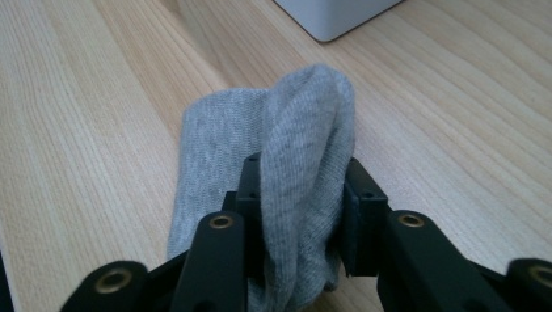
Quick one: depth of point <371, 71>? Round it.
About 5in

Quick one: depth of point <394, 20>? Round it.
About 6in

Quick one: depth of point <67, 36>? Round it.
About 6in

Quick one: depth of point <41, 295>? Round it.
About 4in

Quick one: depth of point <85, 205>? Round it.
About 5in

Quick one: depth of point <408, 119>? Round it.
About 5in

